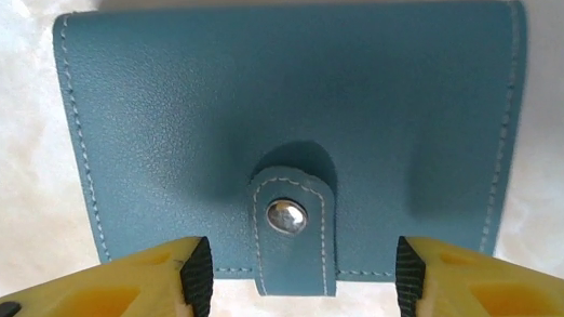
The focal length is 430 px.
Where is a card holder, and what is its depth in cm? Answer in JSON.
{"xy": [280, 114], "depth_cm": 9.6}
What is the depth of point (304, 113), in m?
0.10
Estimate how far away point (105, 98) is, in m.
0.10
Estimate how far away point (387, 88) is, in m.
0.09
